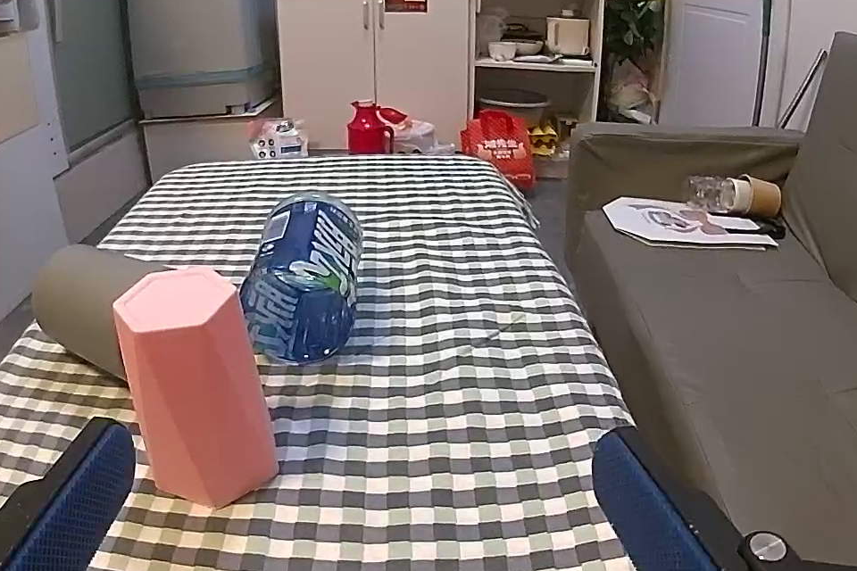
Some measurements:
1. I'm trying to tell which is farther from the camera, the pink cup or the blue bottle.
Farther: the blue bottle
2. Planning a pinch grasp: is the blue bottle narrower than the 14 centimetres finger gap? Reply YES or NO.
YES
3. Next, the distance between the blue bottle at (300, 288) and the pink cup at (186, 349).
Close to 10.0 centimetres.
